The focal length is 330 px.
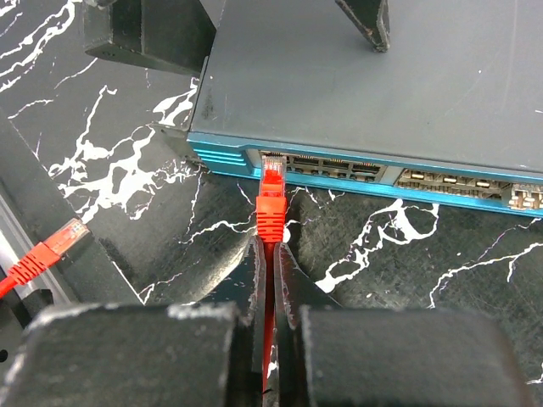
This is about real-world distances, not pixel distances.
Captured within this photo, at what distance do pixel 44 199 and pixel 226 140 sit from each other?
0.442 ft

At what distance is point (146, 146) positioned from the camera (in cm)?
20.3

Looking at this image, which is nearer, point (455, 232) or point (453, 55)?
point (453, 55)

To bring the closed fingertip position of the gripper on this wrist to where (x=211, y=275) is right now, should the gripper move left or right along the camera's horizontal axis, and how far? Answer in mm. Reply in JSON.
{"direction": "left", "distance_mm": 32}

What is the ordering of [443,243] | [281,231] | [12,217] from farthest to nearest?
1. [12,217]
2. [443,243]
3. [281,231]

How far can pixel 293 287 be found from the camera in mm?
93

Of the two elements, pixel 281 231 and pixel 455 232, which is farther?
pixel 455 232

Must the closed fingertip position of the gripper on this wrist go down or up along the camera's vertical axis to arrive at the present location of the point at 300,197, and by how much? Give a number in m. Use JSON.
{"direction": "up", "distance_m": 0.024}

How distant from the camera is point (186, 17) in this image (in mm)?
166

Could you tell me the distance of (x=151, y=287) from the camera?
18.0 centimetres

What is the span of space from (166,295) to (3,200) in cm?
12.5

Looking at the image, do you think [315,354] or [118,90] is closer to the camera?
[315,354]

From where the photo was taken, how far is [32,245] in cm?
19.8

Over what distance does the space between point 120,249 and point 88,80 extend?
122 millimetres

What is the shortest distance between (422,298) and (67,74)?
0.263m

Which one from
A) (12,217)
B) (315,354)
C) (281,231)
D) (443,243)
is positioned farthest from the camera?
(12,217)

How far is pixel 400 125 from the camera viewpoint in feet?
0.462

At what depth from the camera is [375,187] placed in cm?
17.1

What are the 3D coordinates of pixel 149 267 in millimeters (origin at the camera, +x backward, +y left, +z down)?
(-183, 69, 33)

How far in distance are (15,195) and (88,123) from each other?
6.4 centimetres

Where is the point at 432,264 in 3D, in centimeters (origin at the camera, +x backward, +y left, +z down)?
(-16.5, -7.9, 2.9)

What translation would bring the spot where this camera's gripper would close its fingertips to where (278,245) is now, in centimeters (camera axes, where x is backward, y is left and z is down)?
(1.3, -0.3, -0.4)

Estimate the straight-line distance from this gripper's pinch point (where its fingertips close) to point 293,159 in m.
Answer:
0.044

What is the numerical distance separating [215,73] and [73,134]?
0.117 meters

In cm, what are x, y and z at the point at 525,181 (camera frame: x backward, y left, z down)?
(-13.2, -10.1, -1.0)

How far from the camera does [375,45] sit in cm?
14.1

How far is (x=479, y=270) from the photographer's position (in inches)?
6.37
